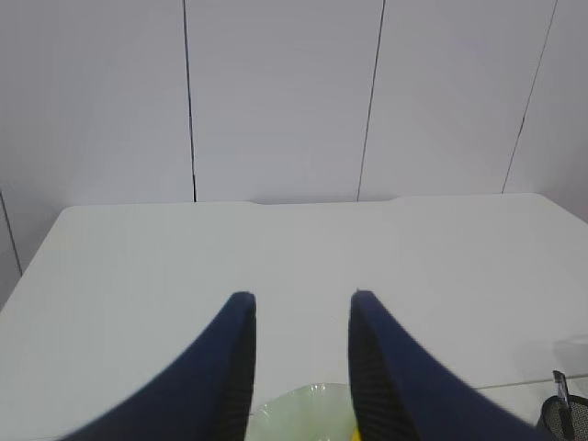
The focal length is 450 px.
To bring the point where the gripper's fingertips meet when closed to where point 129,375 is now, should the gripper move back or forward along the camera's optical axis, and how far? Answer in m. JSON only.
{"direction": "forward", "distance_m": 0.439}

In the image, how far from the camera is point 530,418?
531mm

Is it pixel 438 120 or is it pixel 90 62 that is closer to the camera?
pixel 90 62

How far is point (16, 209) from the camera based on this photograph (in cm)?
92.4

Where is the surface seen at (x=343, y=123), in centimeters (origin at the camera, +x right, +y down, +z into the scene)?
(10.2, -17.1, 94.4)

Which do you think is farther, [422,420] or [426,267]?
[426,267]

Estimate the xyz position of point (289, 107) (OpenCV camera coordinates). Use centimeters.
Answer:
(-0.9, -19.6, 90.9)

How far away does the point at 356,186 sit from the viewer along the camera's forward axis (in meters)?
1.03

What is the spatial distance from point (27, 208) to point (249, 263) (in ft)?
1.62

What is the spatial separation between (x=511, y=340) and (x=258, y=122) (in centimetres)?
58.7

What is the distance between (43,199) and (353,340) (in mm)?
969

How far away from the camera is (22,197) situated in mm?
914

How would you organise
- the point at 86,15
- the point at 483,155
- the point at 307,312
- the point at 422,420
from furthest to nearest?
the point at 483,155 → the point at 86,15 → the point at 307,312 → the point at 422,420

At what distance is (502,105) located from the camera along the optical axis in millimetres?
984

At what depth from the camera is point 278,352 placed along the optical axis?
60.5cm

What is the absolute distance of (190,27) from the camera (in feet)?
2.65

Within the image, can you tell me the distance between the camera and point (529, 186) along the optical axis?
1105 millimetres

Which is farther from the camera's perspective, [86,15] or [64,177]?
[64,177]

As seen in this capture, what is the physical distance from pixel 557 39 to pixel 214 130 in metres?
0.72

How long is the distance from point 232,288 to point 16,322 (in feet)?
0.99

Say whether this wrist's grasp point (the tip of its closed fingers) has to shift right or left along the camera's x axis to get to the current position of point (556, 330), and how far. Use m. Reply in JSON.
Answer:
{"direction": "right", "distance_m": 0.383}

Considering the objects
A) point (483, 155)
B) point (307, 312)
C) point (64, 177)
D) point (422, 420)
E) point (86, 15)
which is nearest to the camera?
point (422, 420)

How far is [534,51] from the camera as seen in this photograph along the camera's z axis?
0.94m

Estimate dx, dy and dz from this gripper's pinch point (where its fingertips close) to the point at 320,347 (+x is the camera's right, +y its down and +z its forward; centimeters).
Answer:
(3.2, 15.9, 49.8)

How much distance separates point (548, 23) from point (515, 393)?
2.400 ft

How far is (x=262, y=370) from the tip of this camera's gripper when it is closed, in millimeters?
491

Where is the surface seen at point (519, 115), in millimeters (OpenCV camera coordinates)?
(495, -198, 1004)
